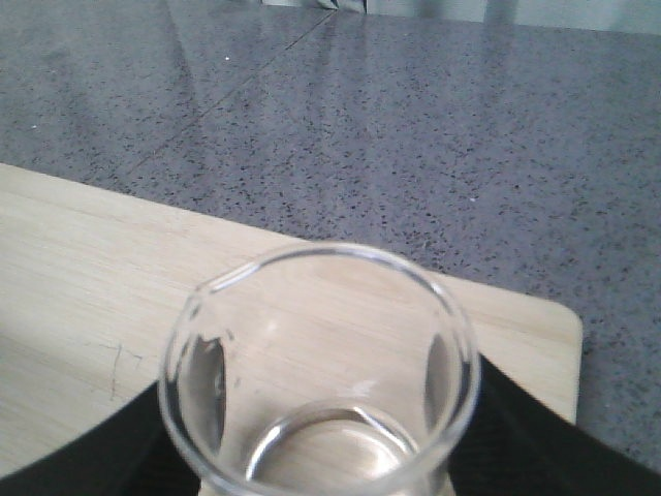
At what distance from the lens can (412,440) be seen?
12.6cm

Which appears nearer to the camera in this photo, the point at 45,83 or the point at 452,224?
the point at 452,224

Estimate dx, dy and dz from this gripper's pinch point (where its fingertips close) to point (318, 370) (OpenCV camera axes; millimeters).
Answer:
(-5, 6, 28)

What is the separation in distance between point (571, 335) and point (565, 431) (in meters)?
0.083

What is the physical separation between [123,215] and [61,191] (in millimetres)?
39

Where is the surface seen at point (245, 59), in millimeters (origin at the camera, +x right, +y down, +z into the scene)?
(-69, -137, 391)

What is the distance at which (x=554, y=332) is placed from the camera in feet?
0.500

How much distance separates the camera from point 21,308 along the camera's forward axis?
0.172 metres

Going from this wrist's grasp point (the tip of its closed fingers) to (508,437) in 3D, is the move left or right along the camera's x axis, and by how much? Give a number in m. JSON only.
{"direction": "right", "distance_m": 0.027}

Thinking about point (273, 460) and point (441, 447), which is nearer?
point (441, 447)

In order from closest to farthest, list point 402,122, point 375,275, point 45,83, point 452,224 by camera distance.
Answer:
point 375,275 < point 452,224 < point 402,122 < point 45,83

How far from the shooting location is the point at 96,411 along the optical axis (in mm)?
140

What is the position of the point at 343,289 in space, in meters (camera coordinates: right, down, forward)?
(0.003, 0.017, 0.167)

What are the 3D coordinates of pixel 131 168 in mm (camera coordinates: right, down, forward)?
(-109, -37, 274)

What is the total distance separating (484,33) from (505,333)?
1.079 ft

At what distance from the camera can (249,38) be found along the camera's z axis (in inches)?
16.82

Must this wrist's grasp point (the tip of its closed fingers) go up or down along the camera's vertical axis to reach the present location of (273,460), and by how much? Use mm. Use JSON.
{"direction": "down", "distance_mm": 23}

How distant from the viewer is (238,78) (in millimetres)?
363

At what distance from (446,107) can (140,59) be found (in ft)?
0.810

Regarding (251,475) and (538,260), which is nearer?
(251,475)

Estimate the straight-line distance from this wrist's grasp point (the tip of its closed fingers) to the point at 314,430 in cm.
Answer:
2.3

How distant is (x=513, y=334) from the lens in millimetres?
153

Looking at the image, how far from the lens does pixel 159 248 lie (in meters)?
0.193

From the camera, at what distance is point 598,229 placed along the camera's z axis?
0.217m

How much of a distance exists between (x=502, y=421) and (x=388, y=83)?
0.966ft

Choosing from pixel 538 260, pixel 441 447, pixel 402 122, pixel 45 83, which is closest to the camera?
pixel 441 447

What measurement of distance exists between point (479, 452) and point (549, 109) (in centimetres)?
26.1
